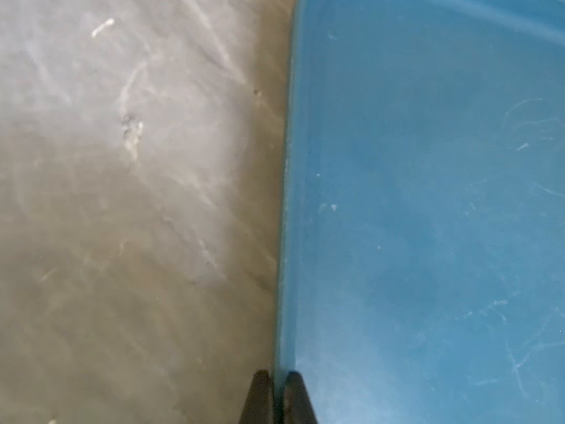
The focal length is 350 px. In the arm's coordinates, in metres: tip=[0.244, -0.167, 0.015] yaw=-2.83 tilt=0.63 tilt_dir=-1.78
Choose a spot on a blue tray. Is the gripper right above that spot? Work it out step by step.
Blue tray: at (530, 162)
Spot straight below the gripper: (259, 373)
Error right in the picture ≈ 0.115 m
Error up in the picture ≈ 0.063 m
Picture right, in the arm's axes = (cos(yaw), sin(yaw)) = (cos(-2.83), sin(-2.83)) = (-0.952, -0.307)
Picture up, in the arm's axes = (-sin(yaw), cos(yaw)) = (0.307, -0.952)
Move = error right · picture right + error up · picture up = 0.115 · (-0.952, -0.307) + 0.063 · (0.307, -0.952) = (-0.090, -0.095) m
New position = tip + move = (0.244, -0.167) + (-0.090, -0.095) = (0.154, -0.262) m
Length of the move = √((-0.090)² + (-0.095)²) = 0.131 m
Lined up (within 0.02 m)? 0.131 ≥ 0.02, so no
